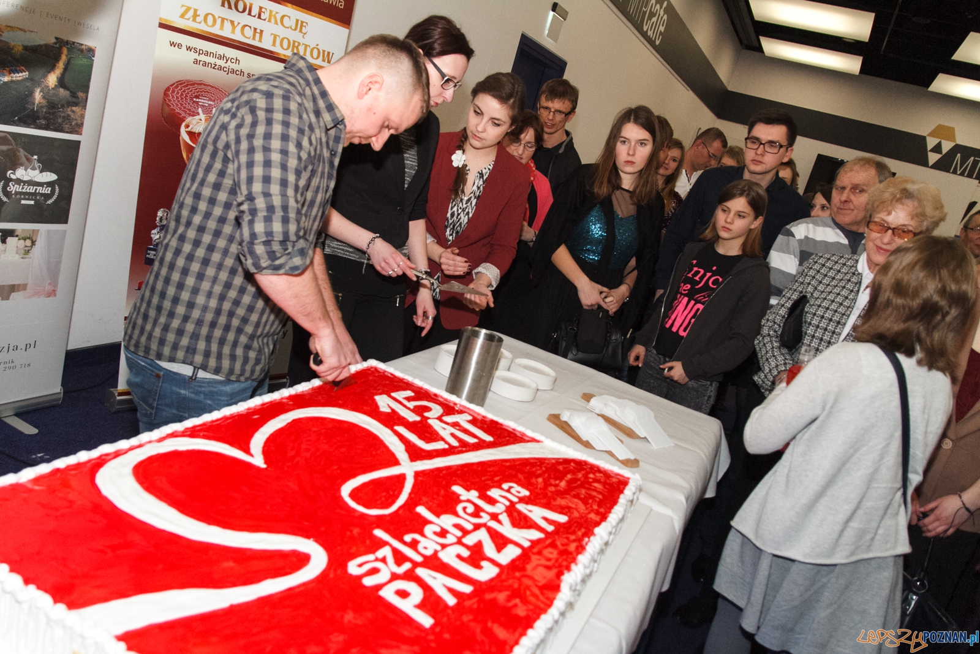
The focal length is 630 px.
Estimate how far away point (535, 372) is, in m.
2.029
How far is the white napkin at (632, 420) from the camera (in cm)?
184.9
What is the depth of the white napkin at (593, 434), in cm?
165.1
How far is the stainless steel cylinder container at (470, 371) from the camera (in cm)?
165.1
